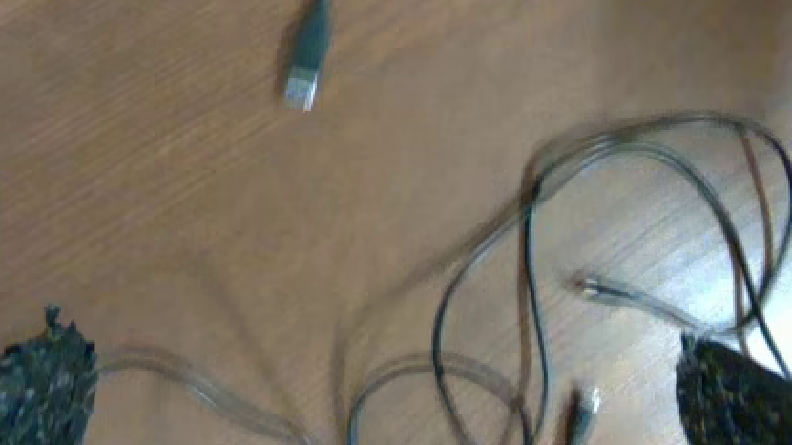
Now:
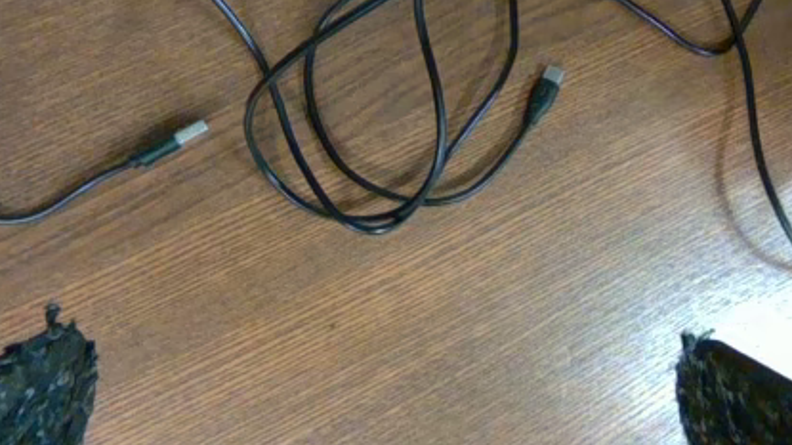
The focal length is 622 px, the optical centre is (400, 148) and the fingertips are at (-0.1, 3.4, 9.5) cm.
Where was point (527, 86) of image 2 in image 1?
[564, 414]
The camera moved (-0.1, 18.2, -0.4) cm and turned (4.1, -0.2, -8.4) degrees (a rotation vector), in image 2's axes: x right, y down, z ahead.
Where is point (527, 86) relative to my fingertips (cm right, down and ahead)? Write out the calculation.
In image 1: (564, 414)
Lens distortion: small
Corrected for the turn = (564, 414) rotated by (-4.1, 0.2, 8.4) degrees = (527, 491)
Disparity in y = 491 - 86 = 405 px
Pixels from centre = 491 - 148 = 343 px
Depth = (focal length * move down - pixels from centre * move ahead) / disparity = (622 * 18.2 - 343 * (-0.4)) / 405 = (11320.4 - (-137.2)) / 405 = 11457.6 / 405 = 28.3 cm
Right of the camera = (x - centre x) * depth / focal length = (527 - 400) * 28.3 / 622 = 5.8 cm
Down from the camera = (y - centre y) * depth / focal length = (86 - 148) * 28.3 / 622 = -2.8 cm
Offset = (right, down, depth) - fingertips = (5.8, -2.8, 28.3) - (-0.1, 3.4, 9.5) = (5.9, -6.2, 18.8) cm
Between the fingers? no
